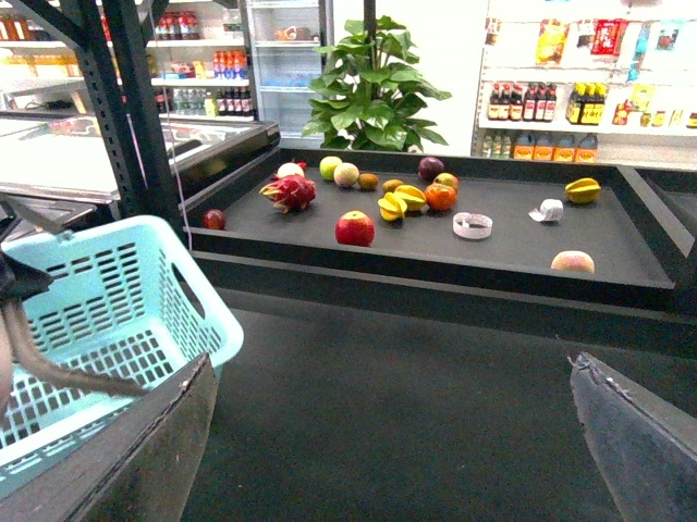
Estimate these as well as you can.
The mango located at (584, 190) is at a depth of 122.2 cm.
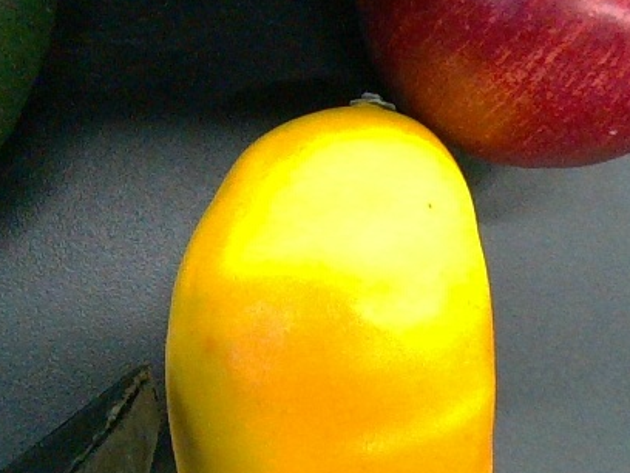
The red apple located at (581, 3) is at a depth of 8.2 cm.
